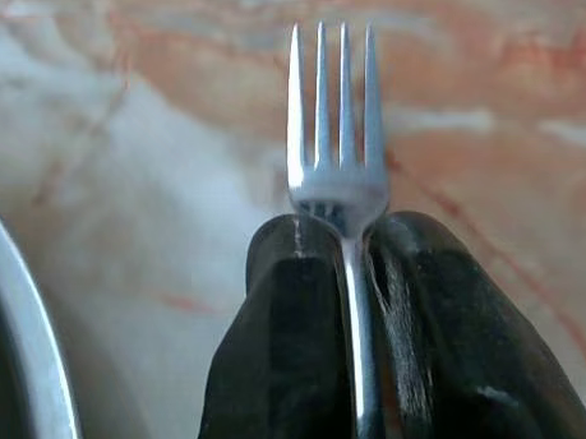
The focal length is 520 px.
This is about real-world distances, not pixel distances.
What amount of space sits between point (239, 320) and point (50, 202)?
6.5 cm

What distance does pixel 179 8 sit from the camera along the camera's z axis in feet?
0.539

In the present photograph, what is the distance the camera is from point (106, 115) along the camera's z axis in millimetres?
136

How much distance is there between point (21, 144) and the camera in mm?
129

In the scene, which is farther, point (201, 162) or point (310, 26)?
point (310, 26)

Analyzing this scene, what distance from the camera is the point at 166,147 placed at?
131 mm

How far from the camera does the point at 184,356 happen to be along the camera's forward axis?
0.100m

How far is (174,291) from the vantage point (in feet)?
0.355

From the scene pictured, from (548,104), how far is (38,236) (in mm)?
138

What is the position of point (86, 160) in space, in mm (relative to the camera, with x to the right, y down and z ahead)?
(-52, -15, 127)

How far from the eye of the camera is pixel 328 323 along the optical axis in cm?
6.7

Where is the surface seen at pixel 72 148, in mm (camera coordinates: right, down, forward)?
(-56, -18, 129)

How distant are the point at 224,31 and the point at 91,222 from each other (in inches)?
2.99

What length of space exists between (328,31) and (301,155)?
0.050m

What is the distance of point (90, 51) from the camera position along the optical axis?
150 millimetres

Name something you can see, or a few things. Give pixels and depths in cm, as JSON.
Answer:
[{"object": "fork", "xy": [346, 129], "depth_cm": 13.8}]

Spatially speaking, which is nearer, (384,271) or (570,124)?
(384,271)

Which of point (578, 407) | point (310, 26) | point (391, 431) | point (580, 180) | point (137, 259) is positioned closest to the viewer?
point (578, 407)
